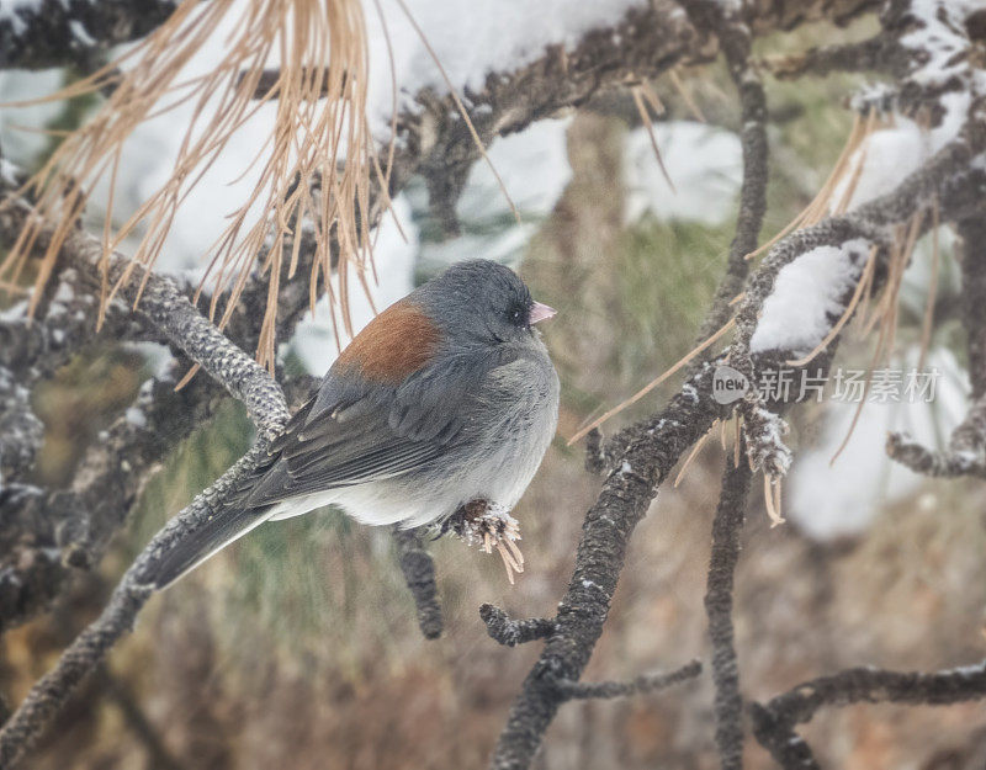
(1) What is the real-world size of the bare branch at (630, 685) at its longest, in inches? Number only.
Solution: 1.7
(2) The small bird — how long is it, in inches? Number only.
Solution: 5.8
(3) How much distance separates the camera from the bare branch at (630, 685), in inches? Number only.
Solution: 15.9
